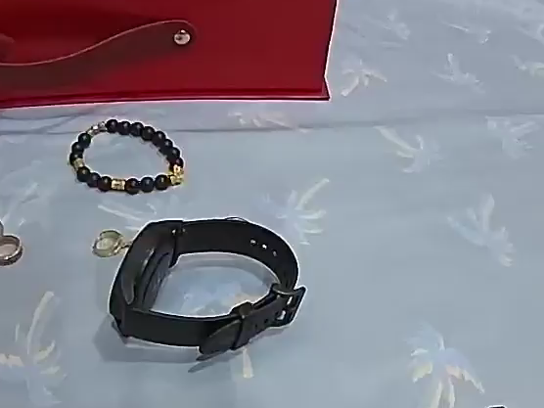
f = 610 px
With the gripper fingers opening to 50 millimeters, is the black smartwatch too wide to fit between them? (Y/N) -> Y
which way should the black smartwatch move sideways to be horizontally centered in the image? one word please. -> right
